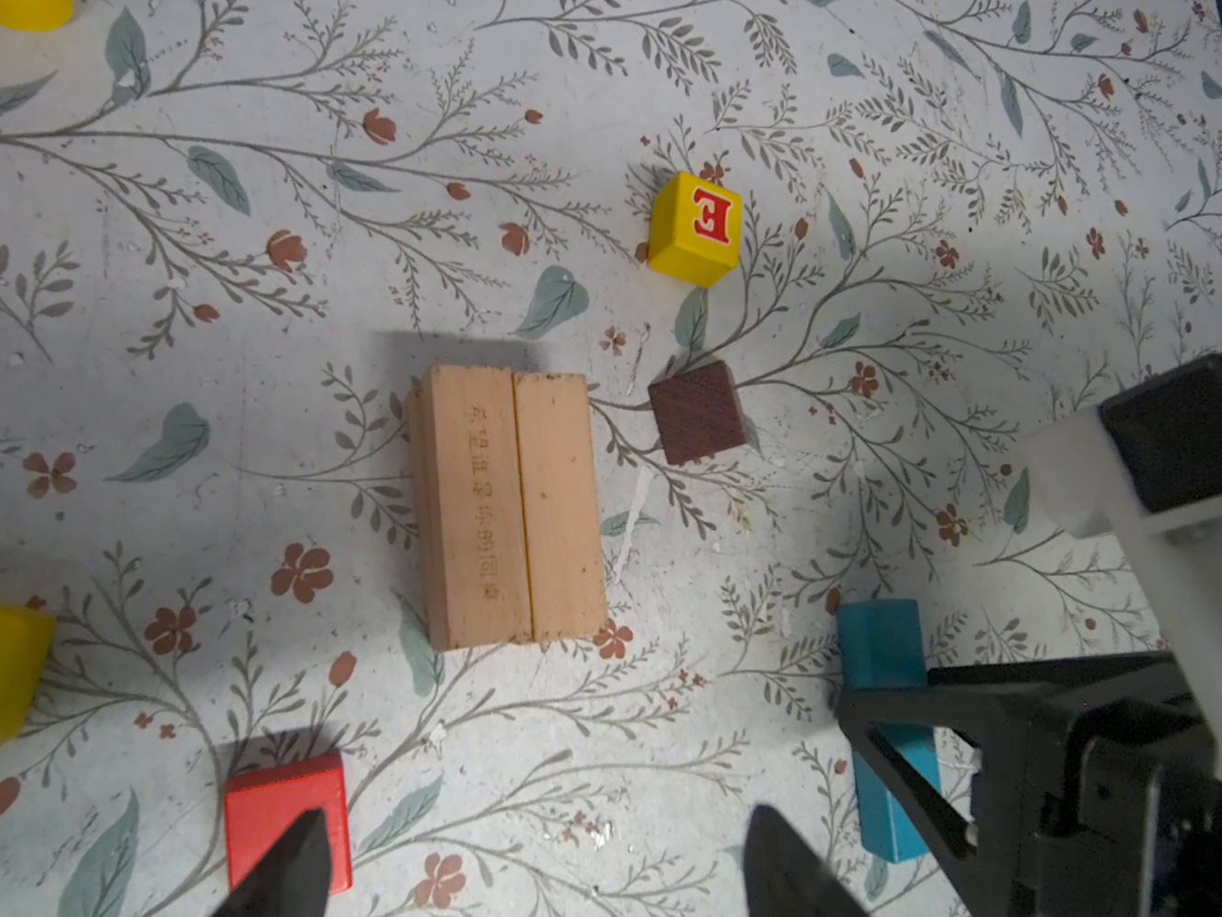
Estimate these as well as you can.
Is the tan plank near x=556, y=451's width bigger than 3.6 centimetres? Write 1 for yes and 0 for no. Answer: 0
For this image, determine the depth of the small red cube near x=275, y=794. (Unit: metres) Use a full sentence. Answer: The depth of the small red cube near x=275, y=794 is 0.161 metres.
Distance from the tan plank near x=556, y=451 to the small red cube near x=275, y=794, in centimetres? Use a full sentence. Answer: The estimated distance from the tan plank near x=556, y=451 to the small red cube near x=275, y=794 is 11.6 centimetres.
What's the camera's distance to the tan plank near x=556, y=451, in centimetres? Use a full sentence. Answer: From the viewpoint of this photo, the tan plank near x=556, y=451 is 18.6 centimetres away.
